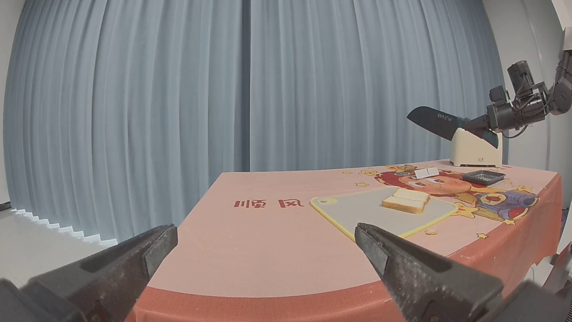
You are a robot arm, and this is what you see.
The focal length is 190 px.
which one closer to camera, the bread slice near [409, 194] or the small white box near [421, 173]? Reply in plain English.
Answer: The bread slice is closest.
